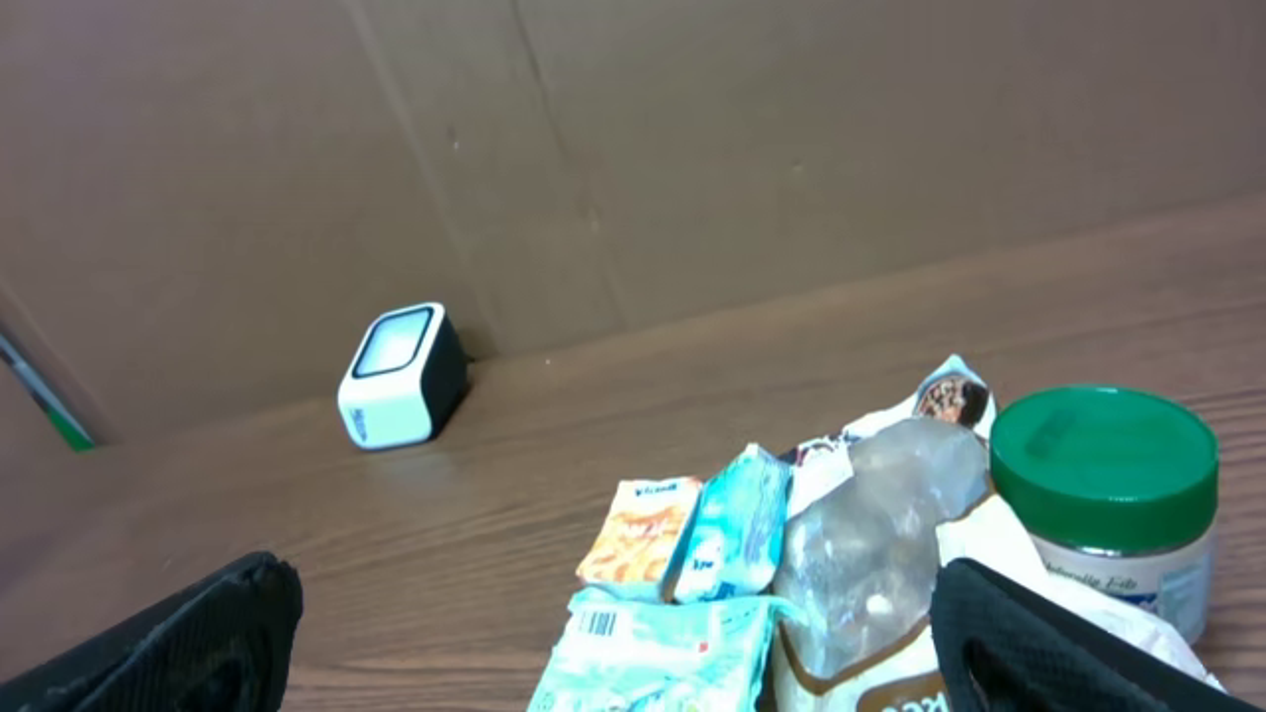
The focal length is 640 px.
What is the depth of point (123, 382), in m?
0.828
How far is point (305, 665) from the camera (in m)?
0.369
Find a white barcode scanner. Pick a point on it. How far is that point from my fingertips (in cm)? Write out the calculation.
Where the fingertips would meet: at (626, 589), depth ≈ 9.5 cm
White barcode scanner: at (402, 372), depth ≈ 56.0 cm
Ahead = object depth - fingertip depth = 56.0 - 9.5 = 46.5 cm
Right of the fingertips ≈ -19.6 cm
Down from the fingertips ≈ -1.8 cm
Straight-line distance = √(ahead² + right² + down²) = √(46.5² + (-19.6)² + (-1.8)²) = 50.5 cm
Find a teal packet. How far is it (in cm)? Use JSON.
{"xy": [663, 653], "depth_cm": 27.4}
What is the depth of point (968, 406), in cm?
31.3
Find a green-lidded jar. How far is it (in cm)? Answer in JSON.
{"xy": [1102, 475], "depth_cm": 21.0}
